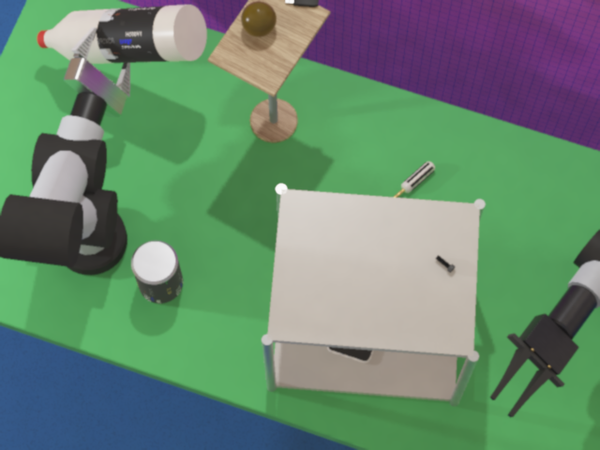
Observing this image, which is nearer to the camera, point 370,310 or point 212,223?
point 370,310

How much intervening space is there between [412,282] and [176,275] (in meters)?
0.41

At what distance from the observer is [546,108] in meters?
2.72

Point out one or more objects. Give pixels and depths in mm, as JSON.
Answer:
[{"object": "bottle", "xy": [132, 34], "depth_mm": 2245}, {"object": "can", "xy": [157, 271], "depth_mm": 2227}]

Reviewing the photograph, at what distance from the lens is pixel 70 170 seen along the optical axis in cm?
213.6

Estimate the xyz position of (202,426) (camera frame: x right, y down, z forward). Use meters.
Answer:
(-0.205, 0.426, 3.000)

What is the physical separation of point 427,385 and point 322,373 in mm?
170

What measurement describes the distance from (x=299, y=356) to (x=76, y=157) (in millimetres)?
476

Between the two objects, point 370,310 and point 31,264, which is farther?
point 31,264

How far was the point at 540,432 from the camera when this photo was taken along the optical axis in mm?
2247

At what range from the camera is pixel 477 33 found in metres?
2.55

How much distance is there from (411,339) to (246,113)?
611mm

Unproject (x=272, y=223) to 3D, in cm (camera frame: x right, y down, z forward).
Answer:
(-4.6, -0.2, 237.2)

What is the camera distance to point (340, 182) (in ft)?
7.87

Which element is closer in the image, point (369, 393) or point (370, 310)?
point (370, 310)

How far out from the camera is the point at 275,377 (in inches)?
86.71

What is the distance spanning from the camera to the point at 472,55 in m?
2.63

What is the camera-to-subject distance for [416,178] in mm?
2378
